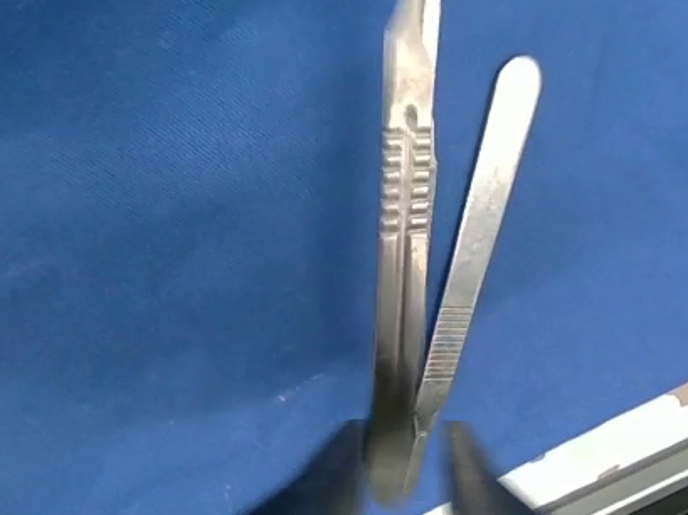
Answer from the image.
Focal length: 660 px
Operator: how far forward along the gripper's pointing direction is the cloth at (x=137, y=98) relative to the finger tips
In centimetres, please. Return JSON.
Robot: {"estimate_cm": 2.2}
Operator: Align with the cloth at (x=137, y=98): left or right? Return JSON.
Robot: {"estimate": "left"}
